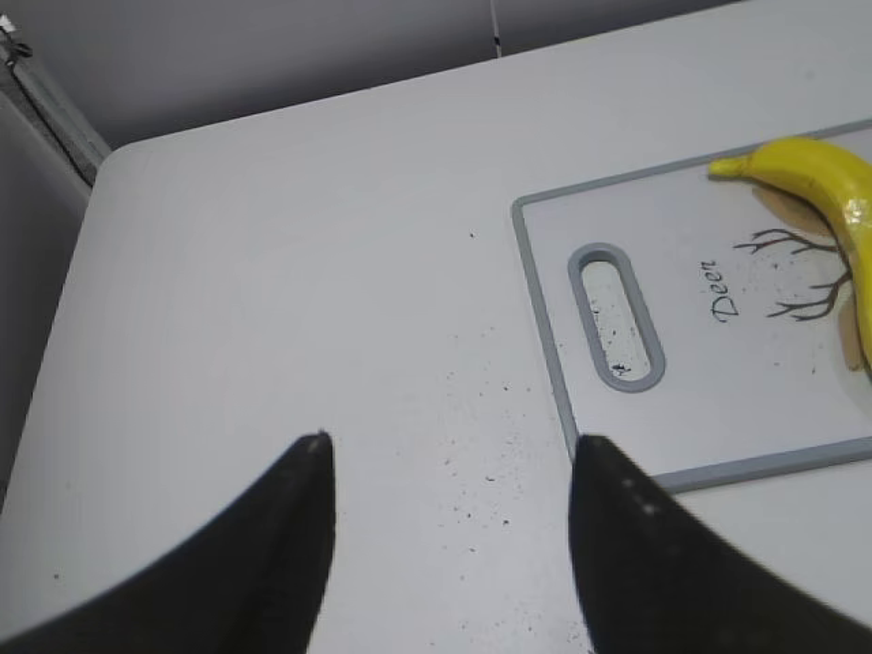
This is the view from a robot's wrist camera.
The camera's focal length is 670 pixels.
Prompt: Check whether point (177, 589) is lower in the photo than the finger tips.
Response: yes

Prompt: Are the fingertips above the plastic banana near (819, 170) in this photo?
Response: no

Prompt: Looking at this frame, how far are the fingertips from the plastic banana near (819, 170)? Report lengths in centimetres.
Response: 38.7 centimetres

